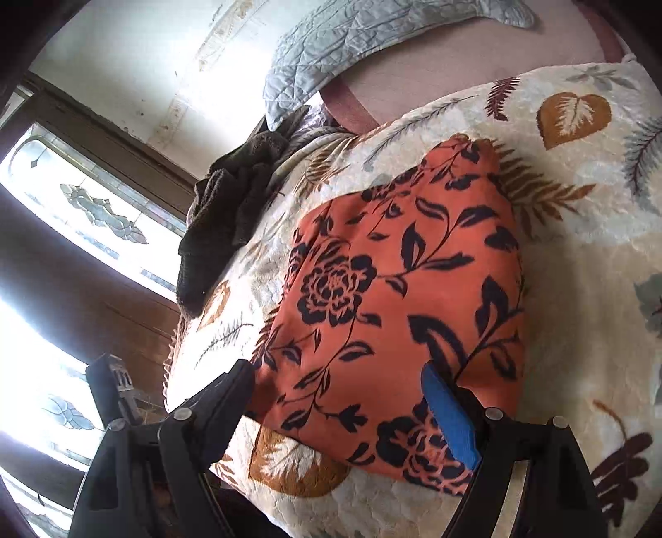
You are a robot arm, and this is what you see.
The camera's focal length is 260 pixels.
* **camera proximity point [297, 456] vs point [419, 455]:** Point [419, 455]
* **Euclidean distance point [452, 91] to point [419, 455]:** 0.571 m
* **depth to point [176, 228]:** 0.989 m
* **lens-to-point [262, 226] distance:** 0.545 m
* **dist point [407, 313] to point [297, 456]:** 0.170 m
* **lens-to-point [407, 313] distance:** 0.156 m
